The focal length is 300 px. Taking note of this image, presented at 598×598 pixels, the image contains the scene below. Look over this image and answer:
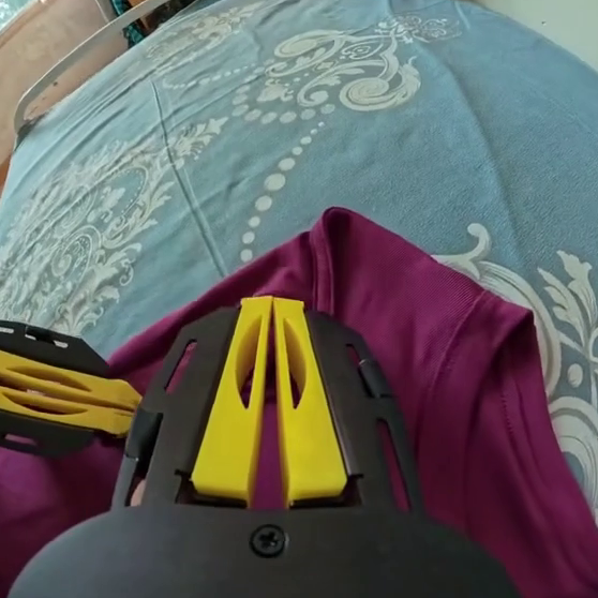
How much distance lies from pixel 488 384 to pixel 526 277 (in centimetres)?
8.1

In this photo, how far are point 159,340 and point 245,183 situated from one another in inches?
6.18

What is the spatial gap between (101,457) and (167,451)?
203mm

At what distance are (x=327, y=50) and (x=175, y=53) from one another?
35.2 centimetres

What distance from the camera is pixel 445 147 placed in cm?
22.2

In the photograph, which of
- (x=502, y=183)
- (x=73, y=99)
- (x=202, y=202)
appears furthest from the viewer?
(x=73, y=99)

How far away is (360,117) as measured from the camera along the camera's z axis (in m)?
0.26

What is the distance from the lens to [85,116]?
452 mm

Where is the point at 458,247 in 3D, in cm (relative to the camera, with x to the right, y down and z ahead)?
(11.1, -3.6, 19.3)

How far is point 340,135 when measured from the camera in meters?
0.26

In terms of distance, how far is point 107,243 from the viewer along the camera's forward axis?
0.28 meters

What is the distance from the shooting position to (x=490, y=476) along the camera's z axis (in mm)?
137

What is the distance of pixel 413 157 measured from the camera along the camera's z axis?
0.23 metres

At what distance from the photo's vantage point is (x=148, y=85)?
0.42 meters

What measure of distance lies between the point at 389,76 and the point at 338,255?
235 mm

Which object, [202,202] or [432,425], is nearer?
[432,425]

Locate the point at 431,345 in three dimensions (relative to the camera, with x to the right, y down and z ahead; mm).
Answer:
(78, 27, 167)

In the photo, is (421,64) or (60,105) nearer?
(421,64)

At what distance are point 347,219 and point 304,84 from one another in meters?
0.21

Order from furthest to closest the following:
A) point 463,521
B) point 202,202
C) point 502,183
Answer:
1. point 202,202
2. point 502,183
3. point 463,521

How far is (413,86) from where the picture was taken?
257mm

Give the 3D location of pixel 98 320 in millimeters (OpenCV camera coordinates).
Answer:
(-192, 20, 247)

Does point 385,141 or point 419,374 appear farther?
point 385,141
